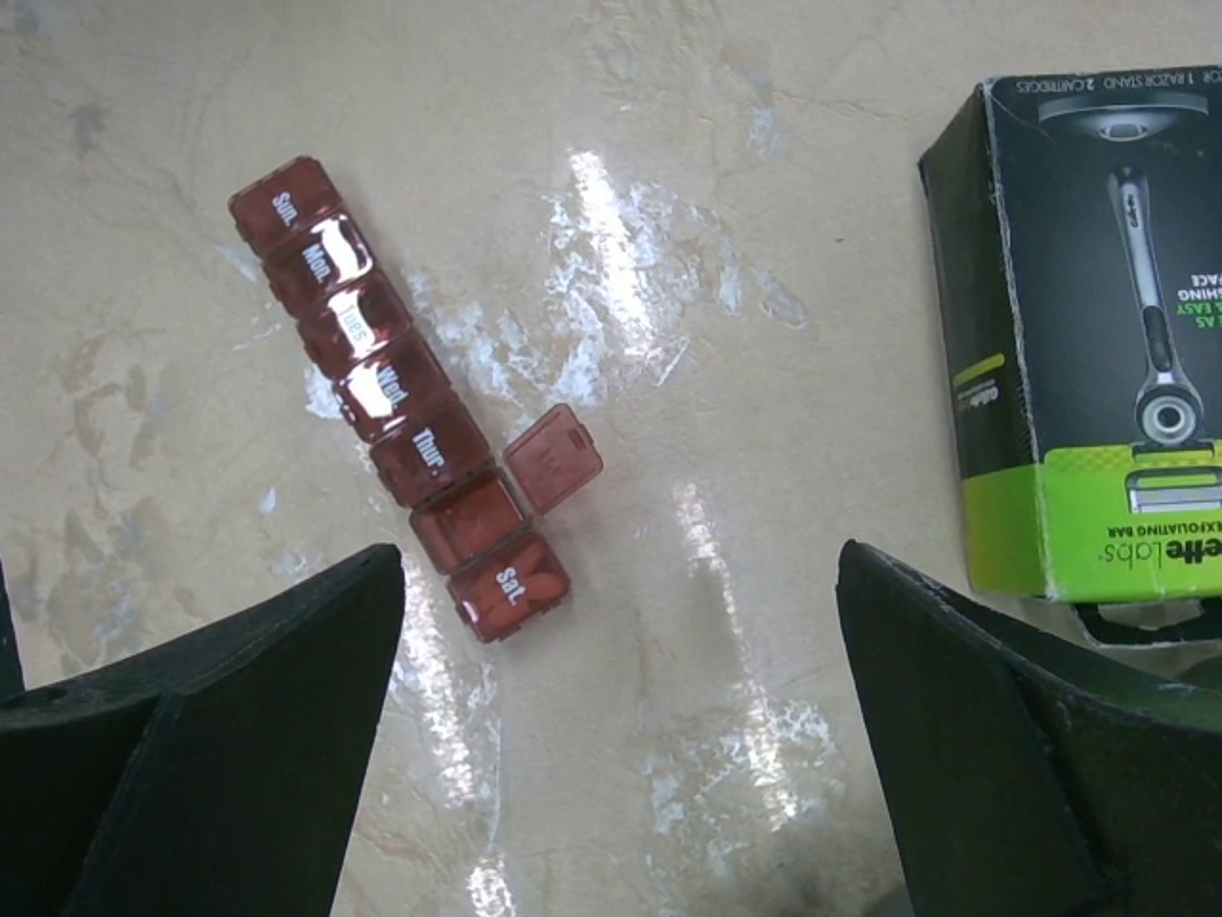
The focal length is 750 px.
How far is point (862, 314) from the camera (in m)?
0.304
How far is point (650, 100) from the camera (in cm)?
31.7
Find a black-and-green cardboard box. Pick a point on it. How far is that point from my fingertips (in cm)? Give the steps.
Where the fingertips would meet: pixel (619, 560), depth: about 14.9 cm
Black-and-green cardboard box: pixel (1075, 186), depth: about 25.6 cm
Ahead = object depth - fingertip depth = 25.6 - 14.9 = 10.7 cm
Right of the fingertips: about 15.6 cm
Down from the fingertips: about -11.6 cm
Distance = sqrt(ahead^2 + right^2 + down^2) = sqrt(10.7^2 + 15.6^2 + (-11.6)^2) = 22.2 cm
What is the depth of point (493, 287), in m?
0.306
